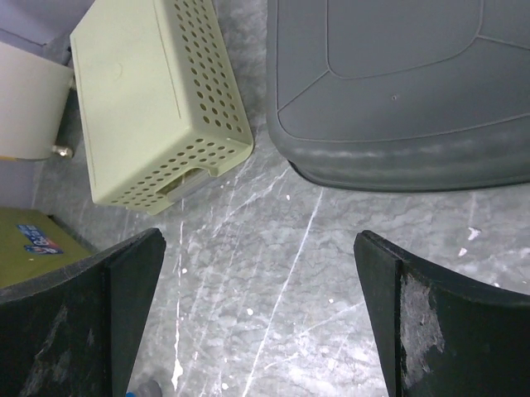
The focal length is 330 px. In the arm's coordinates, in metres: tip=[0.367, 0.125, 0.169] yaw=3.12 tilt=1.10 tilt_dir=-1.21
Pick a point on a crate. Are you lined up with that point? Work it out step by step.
Crate: pixel (164, 120)
Going straight down, the gripper lands at: (378, 231)
Gap right in the image ≈ -0.182 m
Gap up in the image ≈ 0.109 m
Image right, in the arm's axes = (cos(yaw), sin(yaw)) = (cos(3.12), sin(3.12)) = (-1.000, 0.022)
Image up, in the arm's axes = (-sin(yaw), cos(yaw)) = (-0.022, -1.000)
Move = gap right × image right + gap up × image up = -0.182 × (-1.000, 0.022) + 0.109 × (-0.022, -1.000) = (0.180, -0.113) m
Goal = tip + move = (0.367, 0.125) + (0.180, -0.113) = (0.547, 0.012) m
Length of the move = √(0.180² + (-0.113)²) = 0.213 m
Lined up (within 0.02 m)? 0.213 ≥ 0.02, so no
